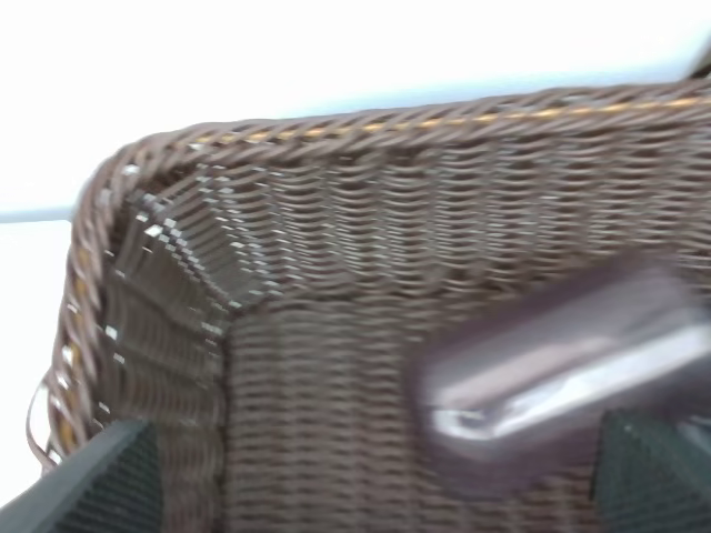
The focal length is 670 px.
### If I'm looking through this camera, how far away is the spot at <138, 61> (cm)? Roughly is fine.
~29 cm.

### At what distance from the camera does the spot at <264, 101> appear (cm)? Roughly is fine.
~31 cm.

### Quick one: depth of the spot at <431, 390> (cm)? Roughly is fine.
~25 cm.

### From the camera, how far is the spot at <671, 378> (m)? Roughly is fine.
~0.23 m.

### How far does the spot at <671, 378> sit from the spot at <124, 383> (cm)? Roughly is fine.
~19 cm.

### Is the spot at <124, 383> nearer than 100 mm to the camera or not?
No.

